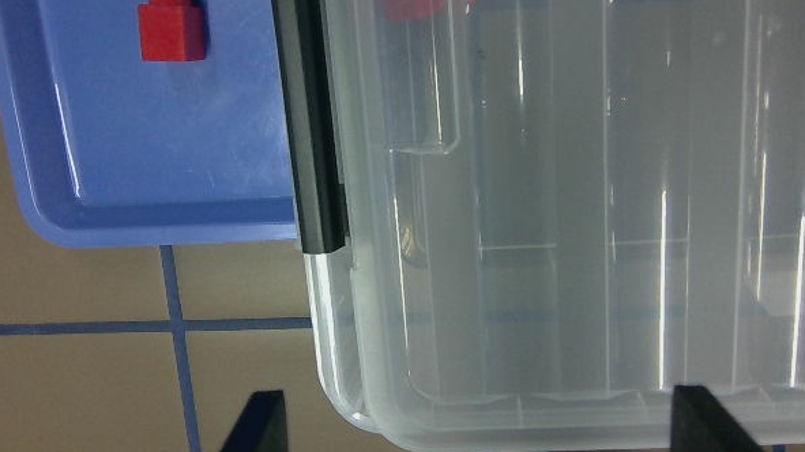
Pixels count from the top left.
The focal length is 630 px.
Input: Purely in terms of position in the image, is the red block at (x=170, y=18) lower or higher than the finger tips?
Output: Higher
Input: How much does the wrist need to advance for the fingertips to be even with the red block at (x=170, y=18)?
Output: About 275 mm
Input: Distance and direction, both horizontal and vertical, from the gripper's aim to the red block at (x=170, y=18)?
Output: Left 184 mm, up 132 mm
